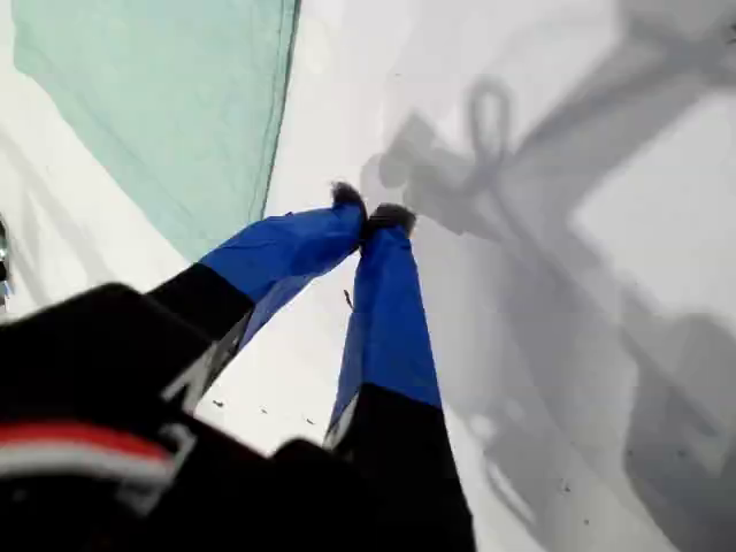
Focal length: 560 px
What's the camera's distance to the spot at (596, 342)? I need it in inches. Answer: Around 5.8 in
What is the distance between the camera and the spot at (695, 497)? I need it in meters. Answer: Around 0.145 m
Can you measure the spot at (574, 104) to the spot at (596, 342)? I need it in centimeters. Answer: Around 6.1 cm
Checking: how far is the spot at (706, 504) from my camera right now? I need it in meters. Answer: Around 0.143 m
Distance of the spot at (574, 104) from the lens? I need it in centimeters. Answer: Around 13.2 cm
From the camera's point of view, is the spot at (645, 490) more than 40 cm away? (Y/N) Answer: N
